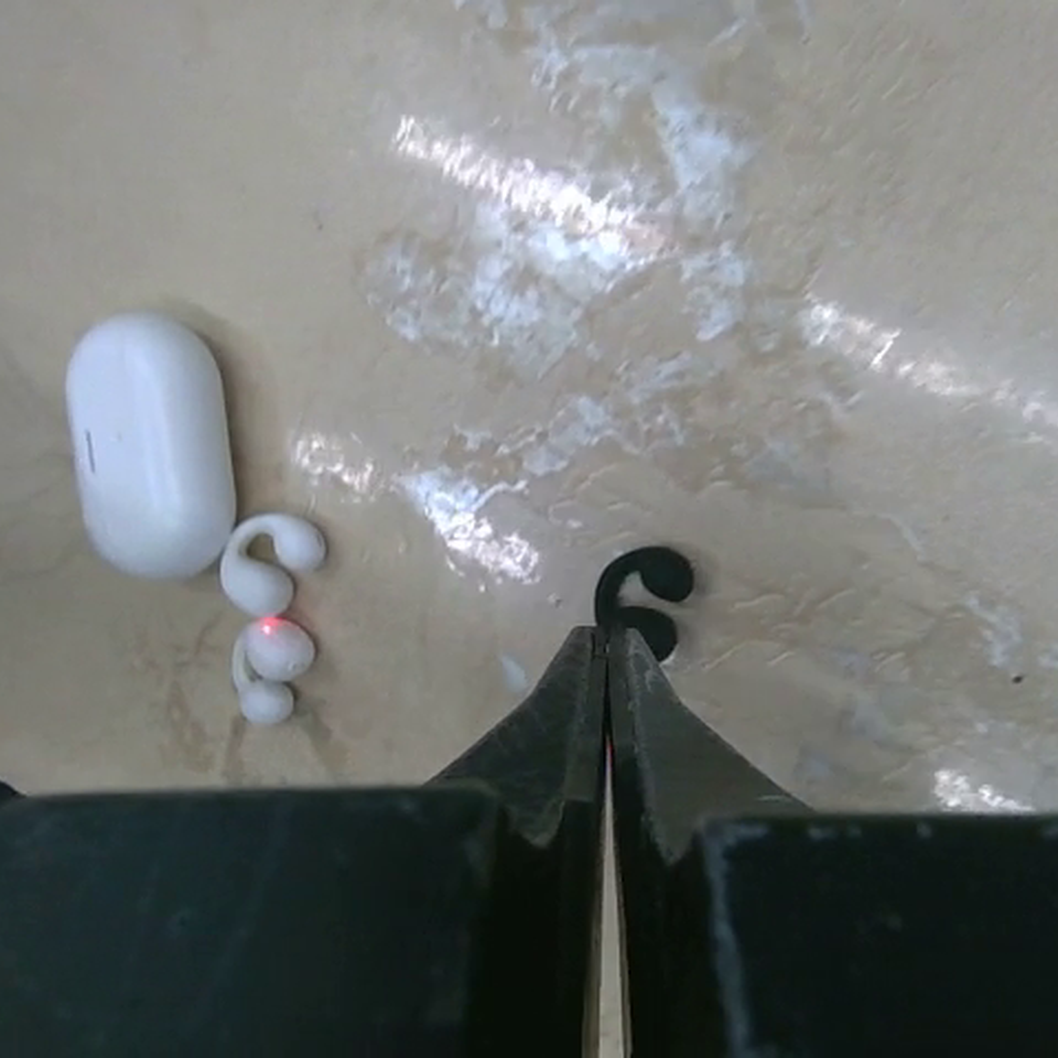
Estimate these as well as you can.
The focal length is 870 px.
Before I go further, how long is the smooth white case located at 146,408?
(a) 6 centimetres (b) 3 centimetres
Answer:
a
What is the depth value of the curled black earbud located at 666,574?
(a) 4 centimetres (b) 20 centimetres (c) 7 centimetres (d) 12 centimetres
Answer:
b
